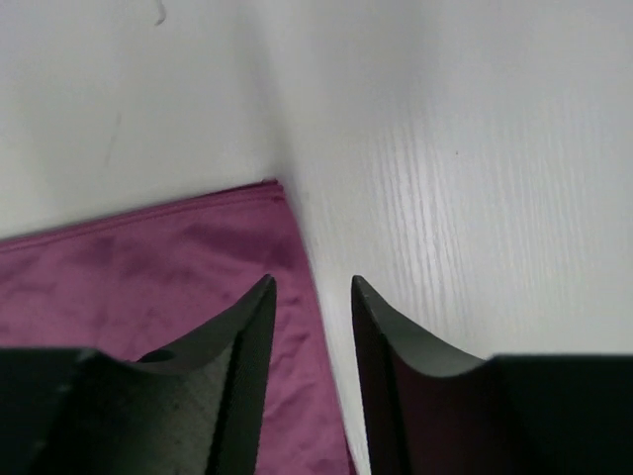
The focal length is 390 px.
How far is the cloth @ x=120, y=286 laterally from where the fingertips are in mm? 116 left
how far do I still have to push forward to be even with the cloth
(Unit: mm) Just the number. 42
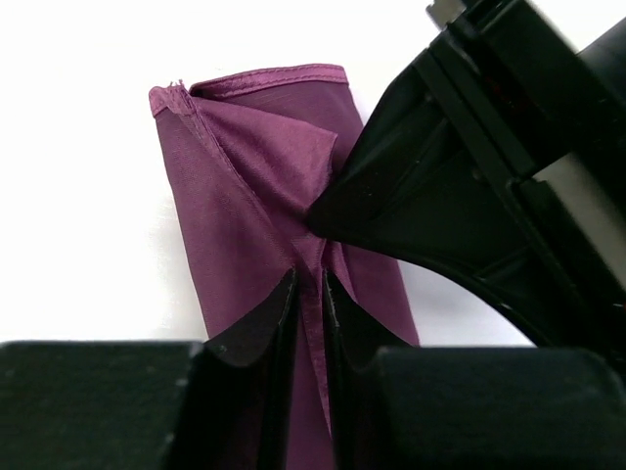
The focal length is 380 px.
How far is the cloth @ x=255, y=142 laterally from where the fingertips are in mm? 21 left
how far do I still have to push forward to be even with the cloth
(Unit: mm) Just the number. 47
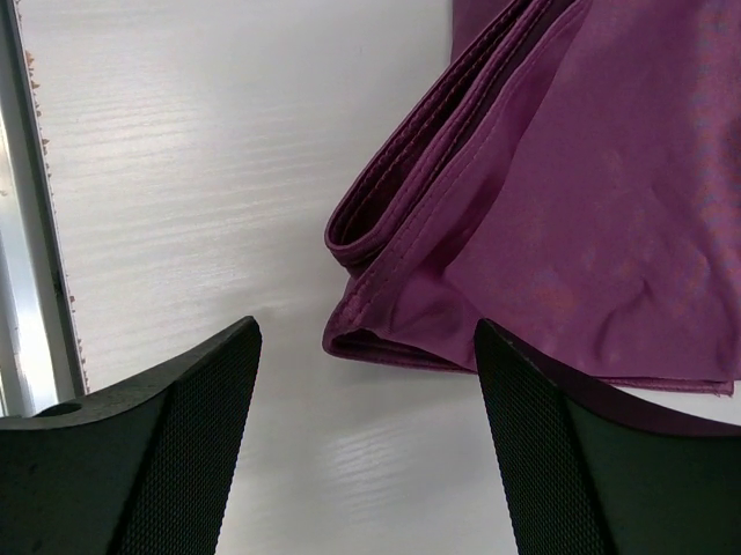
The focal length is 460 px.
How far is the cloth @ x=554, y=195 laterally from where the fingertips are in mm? 81 right
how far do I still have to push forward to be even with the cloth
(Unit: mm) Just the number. 70
